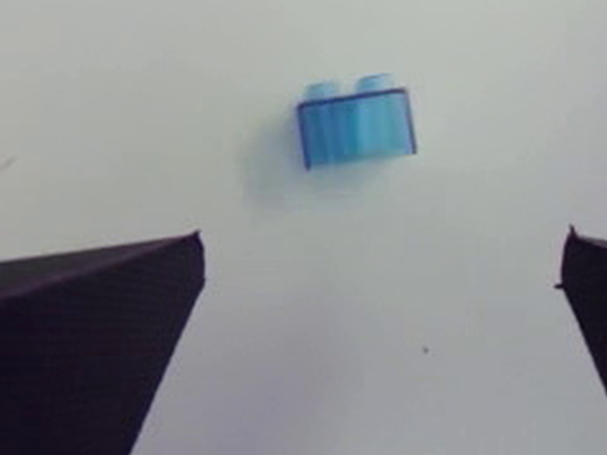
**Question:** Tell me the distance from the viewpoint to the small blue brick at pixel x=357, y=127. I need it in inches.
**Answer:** The depth is 6.5 inches.

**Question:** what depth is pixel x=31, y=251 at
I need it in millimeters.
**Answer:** Somewhere near 202 millimeters.

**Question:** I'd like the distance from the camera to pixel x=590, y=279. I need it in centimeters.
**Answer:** 9.6 centimeters.

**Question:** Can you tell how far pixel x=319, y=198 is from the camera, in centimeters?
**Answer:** Close to 19.1 centimeters.

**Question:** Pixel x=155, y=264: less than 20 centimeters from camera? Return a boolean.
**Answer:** true

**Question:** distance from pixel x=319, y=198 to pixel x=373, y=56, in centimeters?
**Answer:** Approximately 5.0 centimeters.

